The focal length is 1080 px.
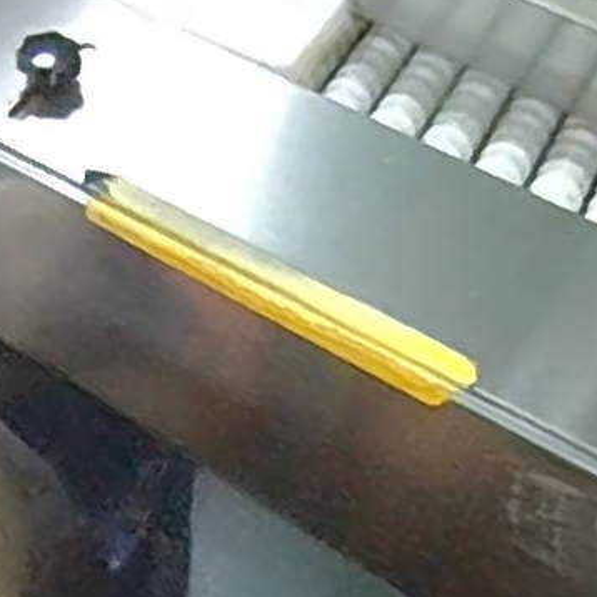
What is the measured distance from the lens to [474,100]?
53.4 centimetres

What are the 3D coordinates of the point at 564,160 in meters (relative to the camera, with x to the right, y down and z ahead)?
(0.125, -0.065, 0.519)

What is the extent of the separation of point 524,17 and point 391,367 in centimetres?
27.7

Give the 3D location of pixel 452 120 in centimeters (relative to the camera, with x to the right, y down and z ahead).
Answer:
(7.4, -8.5, 52.2)

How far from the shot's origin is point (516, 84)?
1.786 feet

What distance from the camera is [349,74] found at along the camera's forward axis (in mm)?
525

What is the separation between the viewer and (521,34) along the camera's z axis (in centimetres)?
56.0

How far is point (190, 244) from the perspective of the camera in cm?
37.0

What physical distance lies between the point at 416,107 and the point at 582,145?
0.265 ft

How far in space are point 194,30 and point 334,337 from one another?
0.715 ft

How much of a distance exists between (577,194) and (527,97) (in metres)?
0.063

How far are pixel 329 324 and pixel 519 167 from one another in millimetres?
189

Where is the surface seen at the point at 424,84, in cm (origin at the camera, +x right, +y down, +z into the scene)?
(6.2, -10.5, 53.3)

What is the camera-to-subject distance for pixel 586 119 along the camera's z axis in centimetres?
53.7

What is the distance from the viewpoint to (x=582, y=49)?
0.560m

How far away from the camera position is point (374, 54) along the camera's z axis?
1.749 ft

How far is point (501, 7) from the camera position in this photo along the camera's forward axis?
22.23 inches
